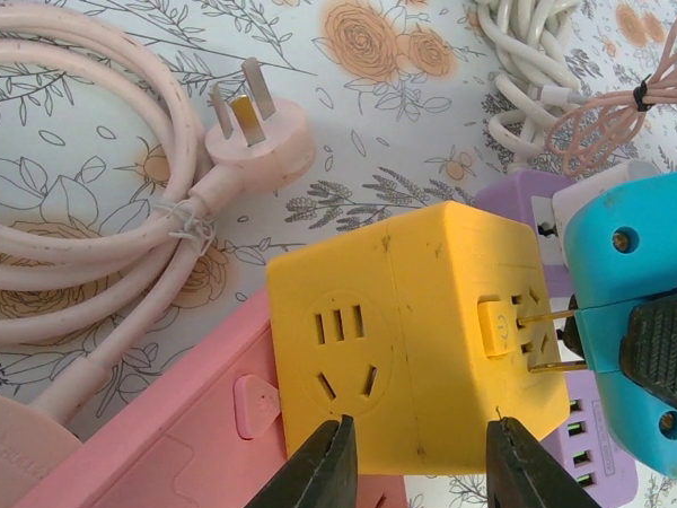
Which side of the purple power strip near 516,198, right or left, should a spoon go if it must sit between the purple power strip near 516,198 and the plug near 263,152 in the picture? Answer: left
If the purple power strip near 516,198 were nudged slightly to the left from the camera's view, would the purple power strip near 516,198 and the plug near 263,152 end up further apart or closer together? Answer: closer together
